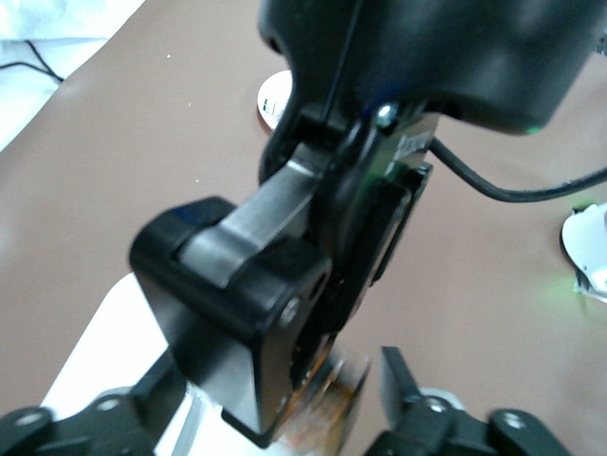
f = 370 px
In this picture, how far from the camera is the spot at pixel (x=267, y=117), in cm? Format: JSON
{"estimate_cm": 68.2}
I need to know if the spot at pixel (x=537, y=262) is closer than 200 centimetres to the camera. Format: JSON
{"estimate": true}
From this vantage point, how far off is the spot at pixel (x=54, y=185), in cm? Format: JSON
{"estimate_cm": 56.0}
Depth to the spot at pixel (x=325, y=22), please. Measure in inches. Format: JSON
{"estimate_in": 2.9}
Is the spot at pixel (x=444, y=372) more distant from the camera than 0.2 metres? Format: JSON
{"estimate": true}
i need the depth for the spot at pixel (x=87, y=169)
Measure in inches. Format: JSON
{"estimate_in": 22.9}
